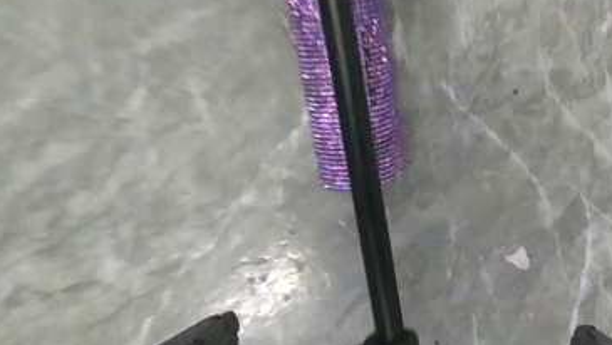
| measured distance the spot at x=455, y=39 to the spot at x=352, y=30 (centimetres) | 13.0 |
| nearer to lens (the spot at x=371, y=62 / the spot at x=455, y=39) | spot at x=371, y=62 |
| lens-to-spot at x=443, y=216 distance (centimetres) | 33.6 |
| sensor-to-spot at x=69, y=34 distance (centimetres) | 35.9 |
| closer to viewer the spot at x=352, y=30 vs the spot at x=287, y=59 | spot at x=352, y=30 |
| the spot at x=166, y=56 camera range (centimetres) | 35.3 |
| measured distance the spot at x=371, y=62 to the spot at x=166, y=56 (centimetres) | 11.4 |
